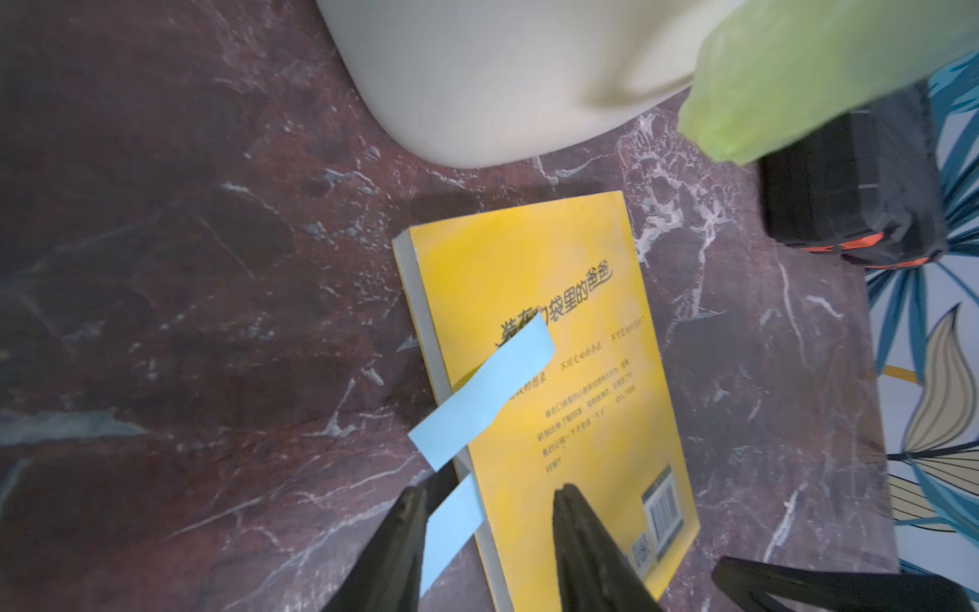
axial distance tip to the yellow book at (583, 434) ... 6.2 centimeters
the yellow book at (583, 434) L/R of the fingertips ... right
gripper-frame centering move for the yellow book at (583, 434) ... right: 4.7 centimeters / down: 4.2 centimeters
